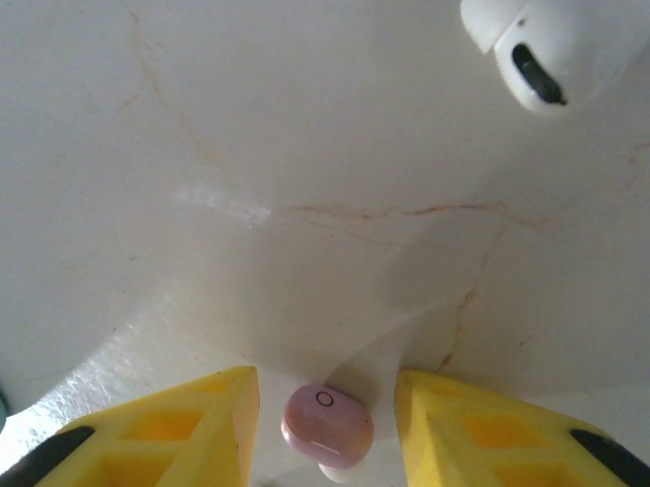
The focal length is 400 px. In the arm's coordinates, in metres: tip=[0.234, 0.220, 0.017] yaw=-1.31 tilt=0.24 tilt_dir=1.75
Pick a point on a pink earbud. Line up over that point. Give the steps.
Pink earbud: at (327, 426)
Where the gripper would land: (328, 386)
Offset right in the picture ≈ 0.002 m
Offset up in the picture ≈ -0.005 m
Picture right, in the arm's axes = (cos(yaw), sin(yaw)) = (cos(-1.31), sin(-1.31)) = (0.258, -0.966)
Picture up, in the arm's axes = (-sin(yaw), cos(yaw)) = (0.966, 0.258)
Move = offset right × picture right + offset up × picture up = 0.002 × (0.258, -0.966) + (-0.005) × (0.966, 0.258) = (-0.004, -0.003) m
Goal = tip + move = (0.234, 0.220) + (-0.004, -0.003) = (0.230, 0.217) m
Distance to move = √((-0.004)² + (-0.003)²) = 0.005 m
Lined up before moving (within 0.02 m)? 0.005 < 0.02, so yes
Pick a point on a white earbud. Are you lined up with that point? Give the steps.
White earbud: at (533, 46)
Where the gripper would land: (328, 386)
Offset right in the picture ≈ 0.029 m
Offset up in the picture ≈ 0.072 m
Picture right, in the arm's axes = (cos(yaw), sin(yaw)) = (cos(-1.31), sin(-1.31)) = (0.258, -0.966)
Picture up, in the arm's axes = (-sin(yaw), cos(yaw)) = (0.966, 0.258)
Move = offset right × picture right + offset up × picture up = 0.029 × (0.258, -0.966) + 0.072 × (0.966, 0.258) = (0.077, -0.009) m
Goal = tip + move = (0.234, 0.220) + (0.077, -0.009) = (0.311, 0.211) m
Distance to move = √(0.077² + (-0.009)²) = 0.078 m
Lined up (within 0.02 m)? 0.078 ≥ 0.02, so no
